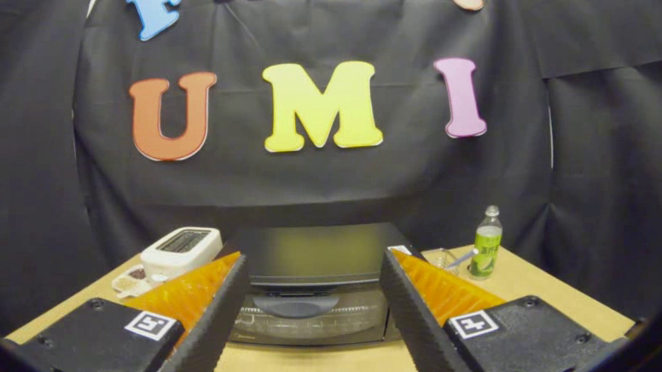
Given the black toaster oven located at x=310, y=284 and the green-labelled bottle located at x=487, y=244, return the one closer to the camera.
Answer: black toaster oven
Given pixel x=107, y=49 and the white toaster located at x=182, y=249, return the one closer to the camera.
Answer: white toaster located at x=182, y=249
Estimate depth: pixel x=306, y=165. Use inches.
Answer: 31.1
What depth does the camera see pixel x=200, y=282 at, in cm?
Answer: 11.0
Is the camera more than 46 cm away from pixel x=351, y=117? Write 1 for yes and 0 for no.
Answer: 1
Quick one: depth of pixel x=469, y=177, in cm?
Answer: 84.2
